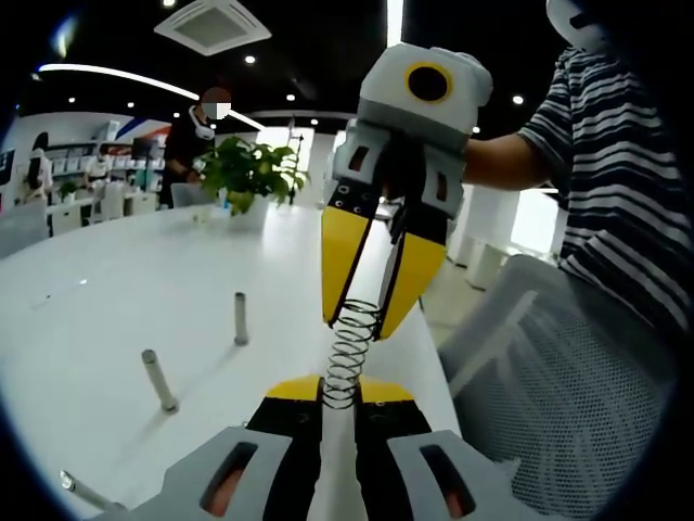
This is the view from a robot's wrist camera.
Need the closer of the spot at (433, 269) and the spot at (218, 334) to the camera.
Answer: The spot at (433, 269)
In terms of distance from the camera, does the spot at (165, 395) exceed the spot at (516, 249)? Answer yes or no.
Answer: No
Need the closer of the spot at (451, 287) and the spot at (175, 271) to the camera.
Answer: The spot at (175, 271)
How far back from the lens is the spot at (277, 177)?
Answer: 679 millimetres
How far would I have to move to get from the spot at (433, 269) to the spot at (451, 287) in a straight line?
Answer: 3418 millimetres
